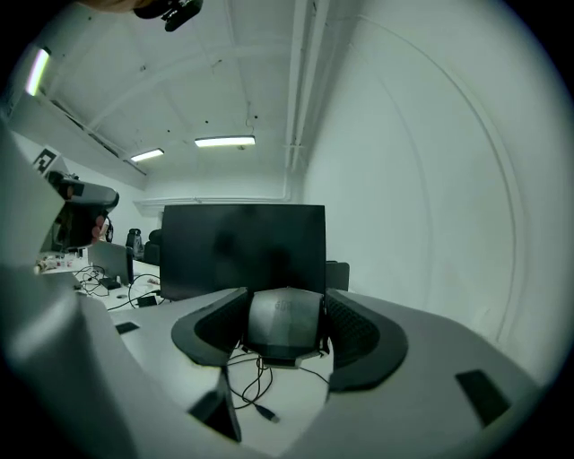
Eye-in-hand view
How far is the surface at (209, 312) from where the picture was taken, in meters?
about 0.062 meters

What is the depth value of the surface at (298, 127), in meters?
about 1.836 meters

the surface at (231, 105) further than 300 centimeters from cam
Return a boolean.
false

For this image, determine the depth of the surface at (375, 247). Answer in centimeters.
about 68.4 centimeters

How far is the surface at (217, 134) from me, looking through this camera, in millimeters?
about 2469 millimeters

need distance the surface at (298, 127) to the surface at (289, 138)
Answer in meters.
about 0.276 meters

